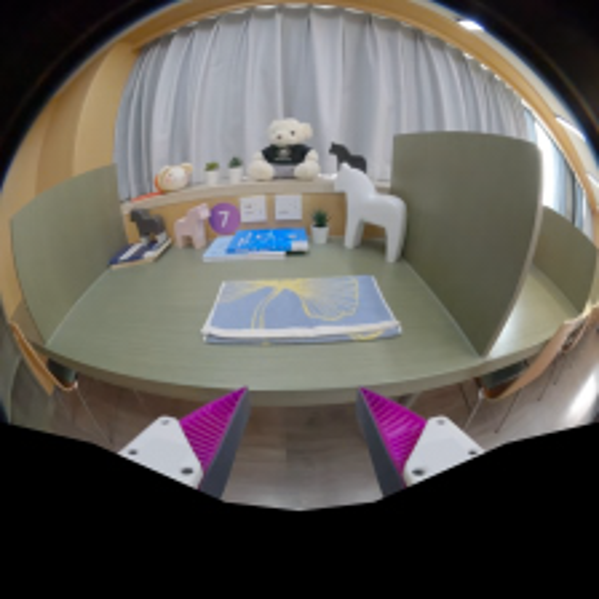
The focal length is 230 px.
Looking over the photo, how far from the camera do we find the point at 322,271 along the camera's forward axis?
596mm

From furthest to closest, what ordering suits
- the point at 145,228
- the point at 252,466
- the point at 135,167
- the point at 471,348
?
1. the point at 135,167
2. the point at 252,466
3. the point at 145,228
4. the point at 471,348

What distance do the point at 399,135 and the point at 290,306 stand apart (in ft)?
2.068

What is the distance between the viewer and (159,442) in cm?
7.2

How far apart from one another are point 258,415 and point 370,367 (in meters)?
0.870

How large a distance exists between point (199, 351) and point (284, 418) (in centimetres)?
80.7

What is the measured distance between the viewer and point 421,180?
1.636ft

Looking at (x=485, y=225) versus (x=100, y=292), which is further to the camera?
(x=100, y=292)

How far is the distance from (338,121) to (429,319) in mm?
977

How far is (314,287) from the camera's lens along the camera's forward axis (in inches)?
19.91

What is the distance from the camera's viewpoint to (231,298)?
0.474 m

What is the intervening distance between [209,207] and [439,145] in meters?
0.732

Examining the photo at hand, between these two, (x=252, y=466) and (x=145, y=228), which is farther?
(x=252, y=466)

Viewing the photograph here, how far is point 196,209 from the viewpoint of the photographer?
2.135 ft

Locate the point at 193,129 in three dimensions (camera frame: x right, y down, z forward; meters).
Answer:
(-0.506, -0.806, 0.802)

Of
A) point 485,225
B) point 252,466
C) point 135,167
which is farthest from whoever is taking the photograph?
point 135,167

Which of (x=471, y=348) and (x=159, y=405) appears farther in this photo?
(x=159, y=405)

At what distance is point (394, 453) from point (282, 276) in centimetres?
51.8

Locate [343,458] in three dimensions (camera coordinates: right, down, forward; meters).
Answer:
(0.190, 0.697, 0.832)

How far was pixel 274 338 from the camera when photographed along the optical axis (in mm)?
384

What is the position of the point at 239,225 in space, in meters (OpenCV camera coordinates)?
(-0.213, -0.256, 0.777)

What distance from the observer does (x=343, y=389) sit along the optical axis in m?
0.319

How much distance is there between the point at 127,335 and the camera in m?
0.382
